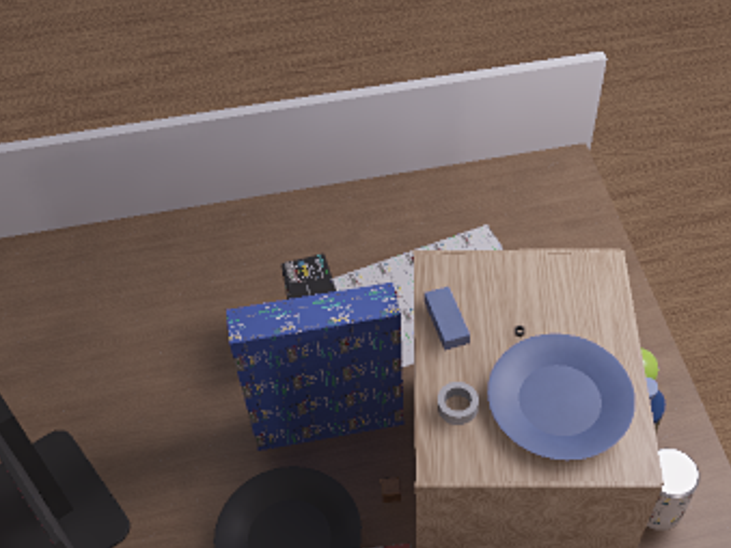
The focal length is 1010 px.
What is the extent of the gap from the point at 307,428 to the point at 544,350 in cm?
43.0

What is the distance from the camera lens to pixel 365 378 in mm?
1408

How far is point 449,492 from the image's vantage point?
1131mm

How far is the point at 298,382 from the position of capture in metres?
1.386

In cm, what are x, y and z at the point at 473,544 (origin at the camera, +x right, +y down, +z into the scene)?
(13.4, 33.4, 124.4)

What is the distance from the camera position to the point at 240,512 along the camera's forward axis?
4.728ft

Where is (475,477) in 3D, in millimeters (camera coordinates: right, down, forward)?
(123, 227, 1124)

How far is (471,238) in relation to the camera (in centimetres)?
174.7

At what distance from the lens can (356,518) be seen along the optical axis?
4.652 ft

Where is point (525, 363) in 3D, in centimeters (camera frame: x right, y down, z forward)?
(19.1, 10.7, 120.2)

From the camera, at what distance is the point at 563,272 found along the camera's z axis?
129.5 cm

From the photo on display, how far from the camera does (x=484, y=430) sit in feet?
3.807

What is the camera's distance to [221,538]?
1.412 metres
